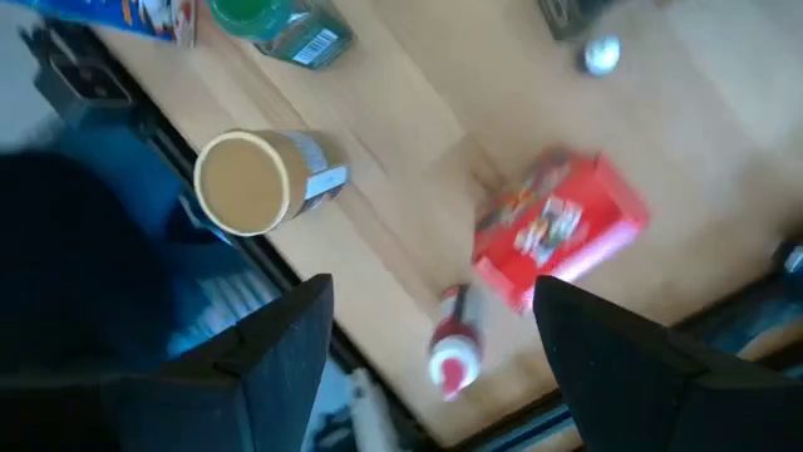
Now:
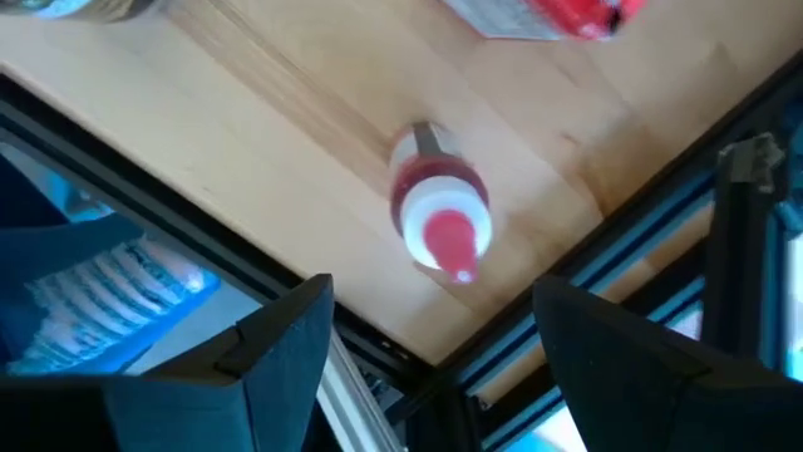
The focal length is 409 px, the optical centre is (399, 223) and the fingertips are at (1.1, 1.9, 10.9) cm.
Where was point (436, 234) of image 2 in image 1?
[447, 369]
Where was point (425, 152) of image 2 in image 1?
[455, 317]
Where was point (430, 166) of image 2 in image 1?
[455, 329]
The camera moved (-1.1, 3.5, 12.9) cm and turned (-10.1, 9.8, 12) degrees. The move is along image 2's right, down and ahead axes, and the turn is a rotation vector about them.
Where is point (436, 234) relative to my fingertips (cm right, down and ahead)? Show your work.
In image 1: (447, 369)
Lens distortion: small
Without the rotation = (447, 369) rotated by (10.1, -9.8, -12) degrees = (397, 286)
Shift in y = 286 - 234 = 52 px
Pixels from centre = 286 - 223 = 63 px
Depth = (focal length * move down - pixels from centre * move ahead) / shift = (409 * 3.5 - 63 * 12.9) / 52 = (1431.5 - 812.7) / 52 = 618.8 / 52 = 11.9 cm
Right of the camera = (x - centre x) * depth / focal length = (436 - 399) * 11.9 / 409 = 1.1 cm
Down from the camera = (y - centre y) * depth / focal length = (234 - 223) * 11.9 / 409 = 0.3 cm
Offset = (right, down, depth) - fingertips = (1.1, 0.3, 11.9) - (1.1, 1.9, 10.9) = (0.0, -1.6, 1.0) cm
Between the fingers? maybe
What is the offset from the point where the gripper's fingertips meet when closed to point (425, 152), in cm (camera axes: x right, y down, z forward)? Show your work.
In image 1: (455, 317)
Lens distortion: small
Without the rotation = (455, 317) rotated by (10.1, -9.8, -12) degrees = (395, 237)
Shift in y = 237 - 152 = 85 px
Pixels from centre = 237 - 223 = 14 px
Depth = (focal length * move down - pixels from centre * move ahead) / shift = (409 * 3.5 - 14 * 12.9) / 85 = (1431.5 - 180.6) / 85 = 1250.9 / 85 = 14.7 cm
Right of the camera = (x - centre x) * depth / focal length = (425 - 399) * 14.7 / 409 = 0.9 cm
Down from the camera = (y - centre y) * depth / focal length = (152 - 223) * 14.7 / 409 = -2.6 cm
Offset = (right, down, depth) - fingertips = (0.9, -2.6, 14.7) - (1.1, 1.9, 10.9) = (-0.2, -4.5, 3.8) cm
Between the fingers? no
